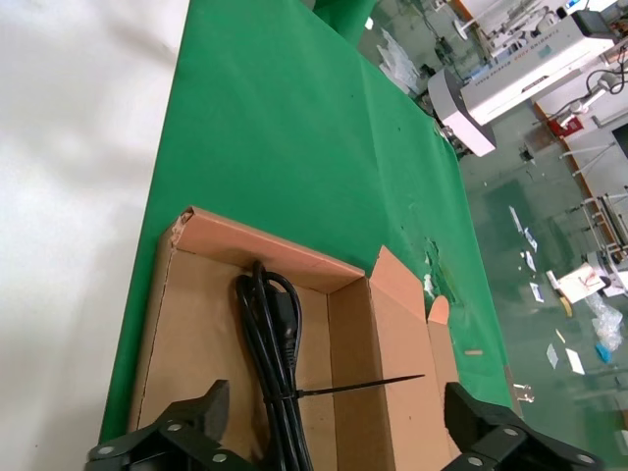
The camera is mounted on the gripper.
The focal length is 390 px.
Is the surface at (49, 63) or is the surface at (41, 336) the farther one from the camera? surface at (49, 63)
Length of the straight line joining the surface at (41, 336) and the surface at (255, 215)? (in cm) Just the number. 19.4
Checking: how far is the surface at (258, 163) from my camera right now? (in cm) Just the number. 38.9
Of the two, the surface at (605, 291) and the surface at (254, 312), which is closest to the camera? surface at (254, 312)
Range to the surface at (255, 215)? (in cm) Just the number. 36.0
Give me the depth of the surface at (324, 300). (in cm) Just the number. 37.7
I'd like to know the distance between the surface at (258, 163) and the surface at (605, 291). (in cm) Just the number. 509.7
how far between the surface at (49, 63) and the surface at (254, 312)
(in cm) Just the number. 23.0
